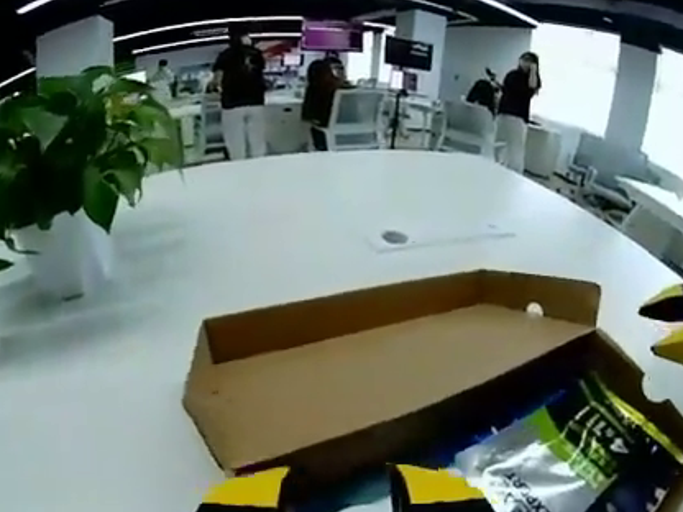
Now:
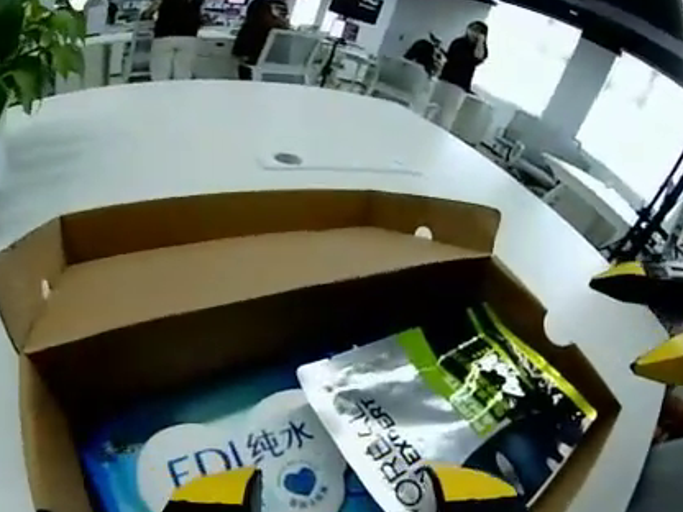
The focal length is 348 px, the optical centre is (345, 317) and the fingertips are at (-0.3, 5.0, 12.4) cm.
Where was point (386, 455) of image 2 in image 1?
out of view
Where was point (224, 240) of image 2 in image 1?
[359, 334]
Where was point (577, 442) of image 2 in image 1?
[669, 485]
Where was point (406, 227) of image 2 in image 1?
[517, 303]
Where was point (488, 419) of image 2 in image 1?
[600, 476]
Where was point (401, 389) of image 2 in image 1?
[533, 461]
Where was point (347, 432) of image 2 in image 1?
[497, 501]
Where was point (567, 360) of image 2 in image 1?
[662, 414]
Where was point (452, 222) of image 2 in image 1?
[559, 298]
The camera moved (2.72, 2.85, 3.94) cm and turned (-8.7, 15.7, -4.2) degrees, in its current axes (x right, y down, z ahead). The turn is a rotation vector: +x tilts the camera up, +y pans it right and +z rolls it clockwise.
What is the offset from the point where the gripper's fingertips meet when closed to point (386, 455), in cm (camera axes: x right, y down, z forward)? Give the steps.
Same point in image 1: out of view, so can't triangulate
Depth by eye ≈ 14.1 cm
Right of the camera ≈ 1.8 cm
Down from the camera ≈ 6.0 cm
From the fingertips = (right, down, depth) - fingertips = (1.8, 6.0, 14.1) - (-0.3, 5.0, 12.4) = (2.1, 1.0, 1.7) cm
Would the fingertips close on that exact spot? no
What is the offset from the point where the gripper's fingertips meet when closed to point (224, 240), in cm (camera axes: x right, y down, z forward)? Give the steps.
Same point in image 1: (359, 334)
Lens distortion: too large to triangulate
Depth by eye ≈ 26.8 cm
Right of the camera ≈ -10.0 cm
Down from the camera ≈ -6.3 cm
From the fingertips = (right, down, depth) - fingertips = (-10.0, -6.3, 26.8) - (-0.3, 5.0, 12.4) = (-9.7, -11.3, 14.4) cm
Would the fingertips close on that exact spot? no
